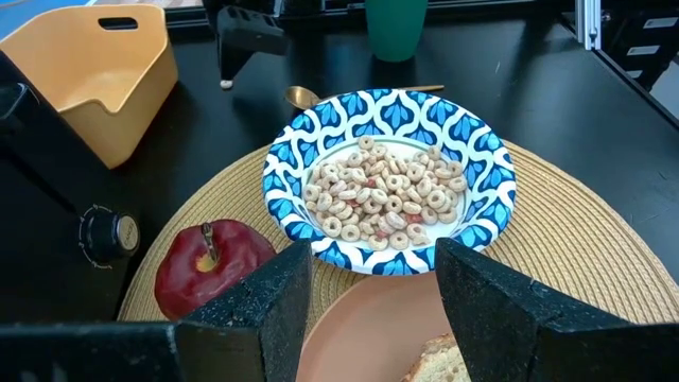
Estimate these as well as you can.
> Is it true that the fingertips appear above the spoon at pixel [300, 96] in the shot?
Nope.
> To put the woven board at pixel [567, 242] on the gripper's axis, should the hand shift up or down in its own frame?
In the tool frame, pointing straight at the woven board at pixel [567, 242] requires the gripper to move down.
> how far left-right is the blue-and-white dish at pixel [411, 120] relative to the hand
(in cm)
My estimate is 5.1 cm to the right.
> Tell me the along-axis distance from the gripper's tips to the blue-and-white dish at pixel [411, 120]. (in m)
Around 0.219 m forward.
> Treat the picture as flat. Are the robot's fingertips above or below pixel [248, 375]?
The robot's fingertips appear above pixel [248, 375] in the picture.
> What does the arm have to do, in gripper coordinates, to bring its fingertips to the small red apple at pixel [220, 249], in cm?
It's 7.2 cm to the left, 3.0 cm down and 5.7 cm forward.
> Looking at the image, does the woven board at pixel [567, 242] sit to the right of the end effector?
yep
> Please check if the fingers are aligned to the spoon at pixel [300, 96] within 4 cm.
nope
